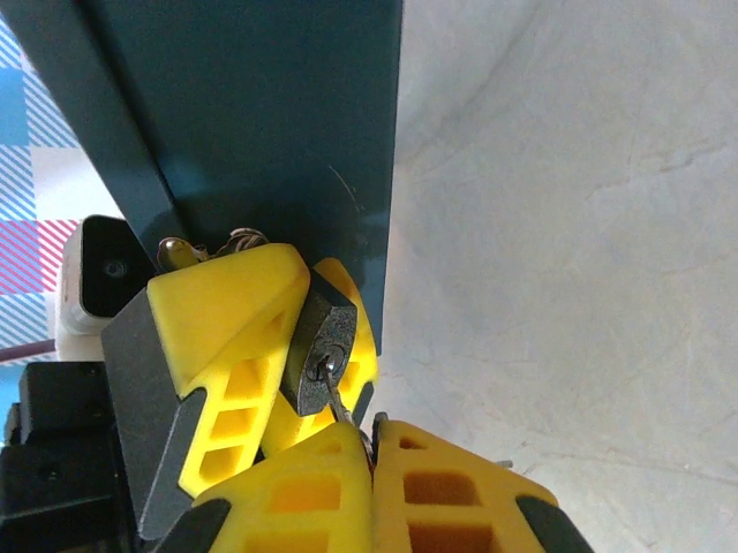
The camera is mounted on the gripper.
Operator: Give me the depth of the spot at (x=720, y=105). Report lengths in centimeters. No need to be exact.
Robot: 11
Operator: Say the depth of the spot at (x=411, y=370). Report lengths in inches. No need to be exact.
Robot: 10
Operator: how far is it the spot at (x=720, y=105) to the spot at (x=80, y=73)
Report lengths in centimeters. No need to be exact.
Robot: 14
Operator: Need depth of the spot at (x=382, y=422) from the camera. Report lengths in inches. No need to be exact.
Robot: 3
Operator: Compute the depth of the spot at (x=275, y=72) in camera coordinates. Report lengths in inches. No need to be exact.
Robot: 4
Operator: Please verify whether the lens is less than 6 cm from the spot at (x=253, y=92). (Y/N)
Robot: N.
